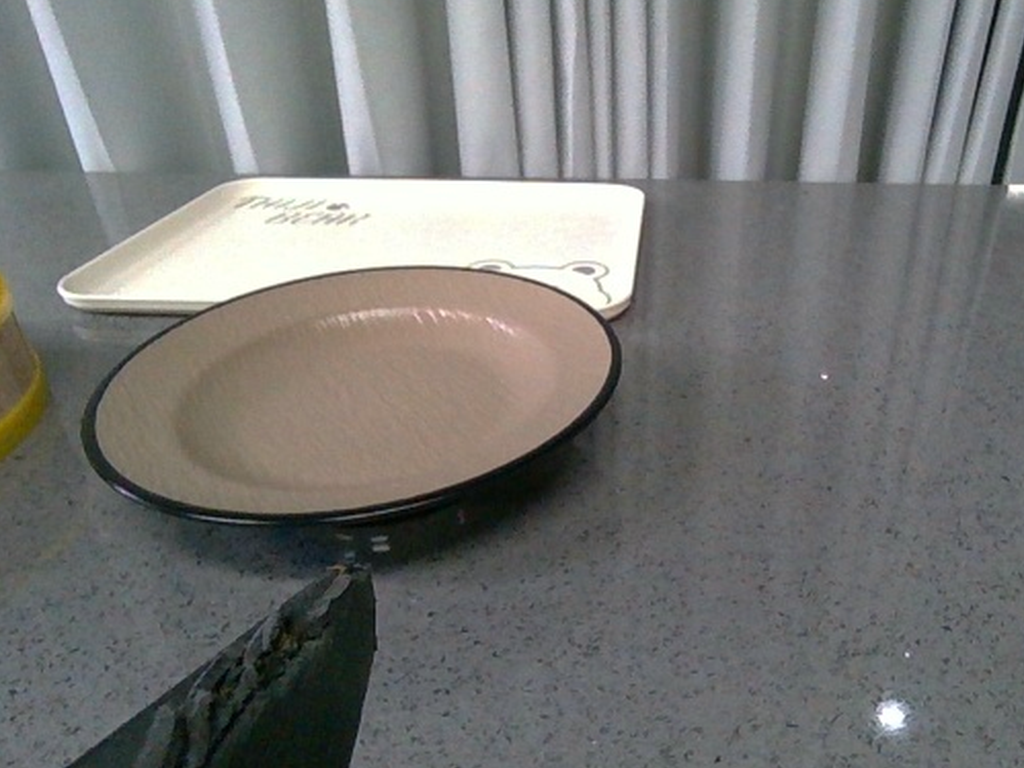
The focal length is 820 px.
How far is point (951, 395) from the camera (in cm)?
43.9
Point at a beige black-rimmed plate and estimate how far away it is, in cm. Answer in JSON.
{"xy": [356, 395], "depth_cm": 39.0}
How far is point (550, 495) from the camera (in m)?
0.36
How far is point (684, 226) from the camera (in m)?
0.68
